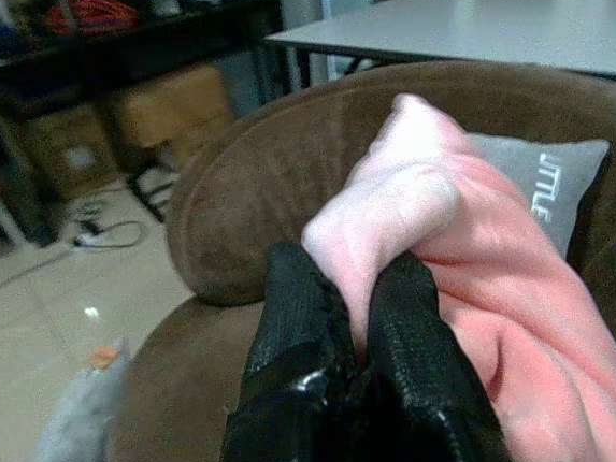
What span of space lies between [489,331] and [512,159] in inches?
17.07

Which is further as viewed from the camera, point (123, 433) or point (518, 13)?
point (518, 13)

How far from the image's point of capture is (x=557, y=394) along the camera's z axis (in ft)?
0.285

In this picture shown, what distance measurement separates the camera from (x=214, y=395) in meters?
0.636

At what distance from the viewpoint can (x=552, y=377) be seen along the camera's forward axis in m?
0.090

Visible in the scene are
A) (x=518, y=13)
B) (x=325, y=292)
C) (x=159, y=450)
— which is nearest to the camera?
(x=325, y=292)

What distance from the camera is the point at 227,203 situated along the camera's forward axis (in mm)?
734

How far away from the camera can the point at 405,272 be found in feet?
0.250

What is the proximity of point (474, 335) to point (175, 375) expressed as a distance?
674mm

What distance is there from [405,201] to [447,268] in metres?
0.027

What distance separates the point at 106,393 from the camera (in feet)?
2.428

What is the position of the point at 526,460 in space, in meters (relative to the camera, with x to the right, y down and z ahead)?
(0.039, 0.041, 0.079)

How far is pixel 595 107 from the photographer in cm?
52.0

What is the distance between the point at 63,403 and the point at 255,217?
0.433 metres

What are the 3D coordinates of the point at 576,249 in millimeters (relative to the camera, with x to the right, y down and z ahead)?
(309, 22, 501)

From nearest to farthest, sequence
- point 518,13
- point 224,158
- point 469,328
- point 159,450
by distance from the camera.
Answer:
point 469,328 < point 159,450 < point 224,158 < point 518,13

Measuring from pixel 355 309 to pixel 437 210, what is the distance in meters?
0.029

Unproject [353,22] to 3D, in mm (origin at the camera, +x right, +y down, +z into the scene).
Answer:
(109, -497, 1035)

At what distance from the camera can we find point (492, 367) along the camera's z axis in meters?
0.089

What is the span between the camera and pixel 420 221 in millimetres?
84

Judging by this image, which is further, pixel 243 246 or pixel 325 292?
pixel 243 246

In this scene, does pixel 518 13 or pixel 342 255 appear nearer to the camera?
pixel 342 255

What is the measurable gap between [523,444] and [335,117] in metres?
0.680
